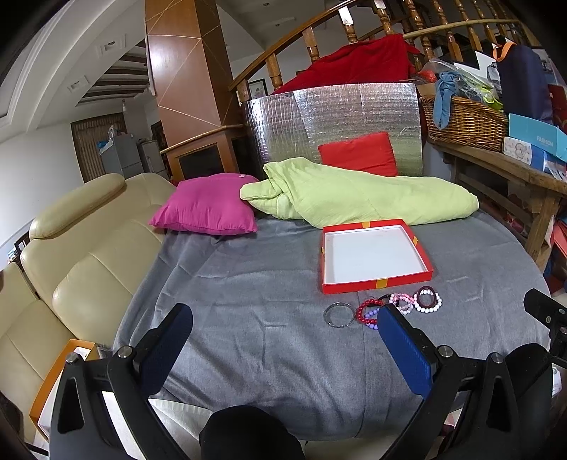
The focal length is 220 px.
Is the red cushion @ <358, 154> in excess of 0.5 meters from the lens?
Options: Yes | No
Yes
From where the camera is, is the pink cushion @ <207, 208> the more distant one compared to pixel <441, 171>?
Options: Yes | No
No
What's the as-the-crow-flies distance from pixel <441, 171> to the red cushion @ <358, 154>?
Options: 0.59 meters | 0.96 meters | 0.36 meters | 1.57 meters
0.59 meters
